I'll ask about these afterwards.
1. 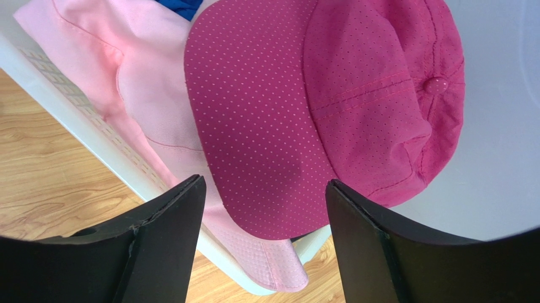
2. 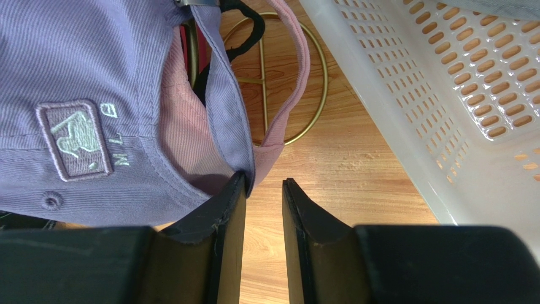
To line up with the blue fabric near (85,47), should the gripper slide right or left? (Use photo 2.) left
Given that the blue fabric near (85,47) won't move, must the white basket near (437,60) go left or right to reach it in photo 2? left
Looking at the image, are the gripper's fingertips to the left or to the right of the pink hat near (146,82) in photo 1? right
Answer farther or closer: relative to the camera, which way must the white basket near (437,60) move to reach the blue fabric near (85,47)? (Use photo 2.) closer
